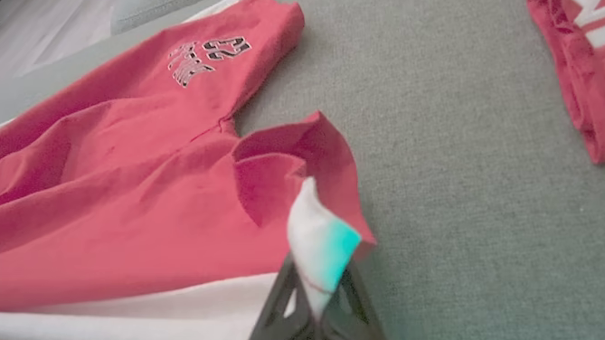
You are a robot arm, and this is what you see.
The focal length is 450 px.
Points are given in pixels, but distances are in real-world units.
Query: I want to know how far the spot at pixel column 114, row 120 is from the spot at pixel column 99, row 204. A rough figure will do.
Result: Close to 4 in.
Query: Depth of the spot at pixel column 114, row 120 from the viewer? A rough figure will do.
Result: It's roughly 12 in from the lens.
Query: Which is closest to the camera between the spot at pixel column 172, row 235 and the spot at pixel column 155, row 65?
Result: Going with the spot at pixel column 172, row 235.
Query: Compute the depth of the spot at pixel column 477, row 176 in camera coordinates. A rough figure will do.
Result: About 8 in from the camera.
